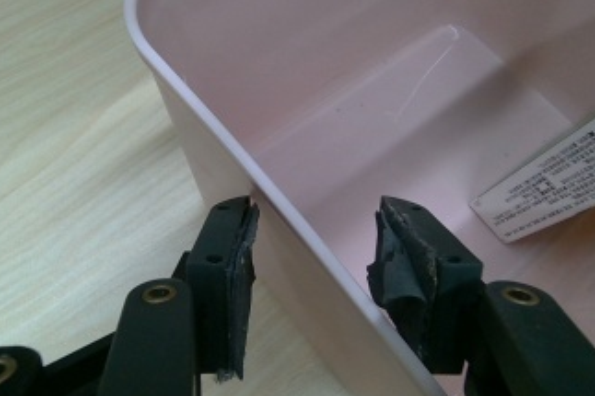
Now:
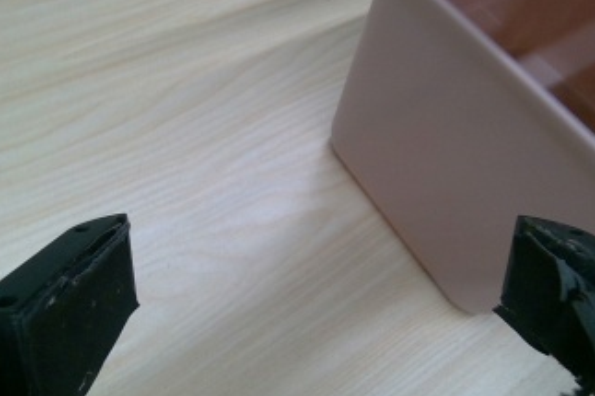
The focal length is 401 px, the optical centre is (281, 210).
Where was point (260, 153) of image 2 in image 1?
[122, 224]
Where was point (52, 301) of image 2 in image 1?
on the gripper
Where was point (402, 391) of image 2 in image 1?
out of view
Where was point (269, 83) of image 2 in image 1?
[134, 125]
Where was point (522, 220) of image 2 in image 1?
on the gripper
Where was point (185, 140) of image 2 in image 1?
[29, 220]
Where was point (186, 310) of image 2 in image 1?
out of view
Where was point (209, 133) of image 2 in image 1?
[58, 205]
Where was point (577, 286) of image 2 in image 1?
on the gripper
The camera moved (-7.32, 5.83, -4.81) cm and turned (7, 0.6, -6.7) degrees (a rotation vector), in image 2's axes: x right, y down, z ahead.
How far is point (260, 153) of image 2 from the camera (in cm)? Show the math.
Same point in image 1: (122, 224)
Lens distortion: small
Corrected for the turn = (122, 224) rotated by (-7, -0.6, 6.7) degrees = (112, 254)
Parallax in x = 112 - 260 = -148 px
Pixels from centre = 112 - 281 = -169 px
Depth = (focal length * move right - pixels from centre * move ahead) / parallax = (401 * (-7.32) - (-169) * (-4.81)) / (-148) = (-2935.32 - 812.89) / (-148) = -3748.21 / (-148) = 25.3 cm
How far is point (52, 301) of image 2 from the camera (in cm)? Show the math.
Same point in image 1: it moves with the camera, so can't triangulate
Estimated depth: about 6.4 cm
